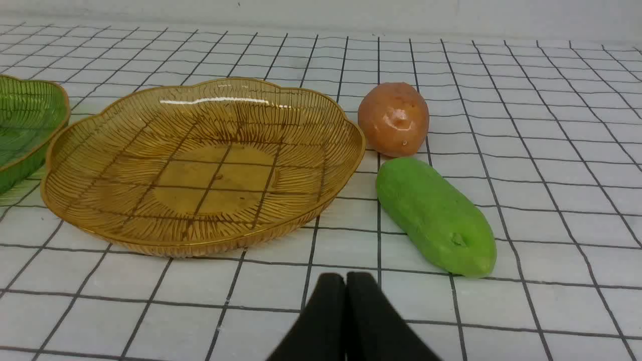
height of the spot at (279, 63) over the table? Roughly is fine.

0 mm

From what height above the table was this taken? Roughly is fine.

229 mm

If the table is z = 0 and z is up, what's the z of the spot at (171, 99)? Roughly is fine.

34 mm

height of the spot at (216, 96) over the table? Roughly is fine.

33 mm

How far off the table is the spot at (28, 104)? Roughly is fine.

20 mm

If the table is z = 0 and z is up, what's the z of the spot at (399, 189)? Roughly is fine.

36 mm

